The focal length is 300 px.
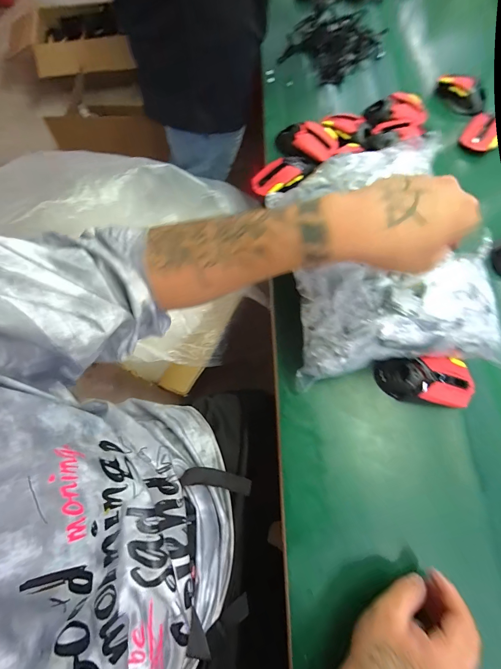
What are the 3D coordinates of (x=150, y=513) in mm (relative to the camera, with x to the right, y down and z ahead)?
(-96, 171, 287)

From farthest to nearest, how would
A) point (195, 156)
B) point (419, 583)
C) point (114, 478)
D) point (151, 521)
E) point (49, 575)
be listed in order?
point (195, 156) > point (419, 583) > point (151, 521) > point (114, 478) > point (49, 575)

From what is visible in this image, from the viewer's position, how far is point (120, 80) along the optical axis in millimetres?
1545

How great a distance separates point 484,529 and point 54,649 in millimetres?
447

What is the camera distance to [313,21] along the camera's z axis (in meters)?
0.666

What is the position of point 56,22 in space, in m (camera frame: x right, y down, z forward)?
(-0.961, -1.543, 1.485)

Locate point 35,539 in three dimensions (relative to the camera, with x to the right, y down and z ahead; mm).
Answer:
(-134, 128, 187)

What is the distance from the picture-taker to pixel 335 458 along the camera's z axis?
39.5cm

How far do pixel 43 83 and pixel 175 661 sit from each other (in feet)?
7.279

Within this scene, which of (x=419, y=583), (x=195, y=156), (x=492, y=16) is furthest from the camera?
(x=492, y=16)

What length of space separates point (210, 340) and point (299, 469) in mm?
312

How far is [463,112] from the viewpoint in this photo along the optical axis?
61.2 centimetres

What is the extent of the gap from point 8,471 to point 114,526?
0.379 ft

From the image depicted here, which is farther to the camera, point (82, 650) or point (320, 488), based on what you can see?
point (320, 488)

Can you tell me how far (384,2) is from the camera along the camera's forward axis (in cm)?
71.5

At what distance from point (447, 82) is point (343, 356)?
63.5 cm

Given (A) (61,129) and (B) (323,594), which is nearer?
(B) (323,594)

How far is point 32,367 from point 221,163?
684mm

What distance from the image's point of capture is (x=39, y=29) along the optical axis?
1.451 meters

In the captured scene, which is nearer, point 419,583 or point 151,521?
point 151,521

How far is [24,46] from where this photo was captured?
147.1 centimetres

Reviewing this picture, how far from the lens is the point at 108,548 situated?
25.0 cm

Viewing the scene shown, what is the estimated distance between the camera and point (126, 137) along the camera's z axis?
1143mm
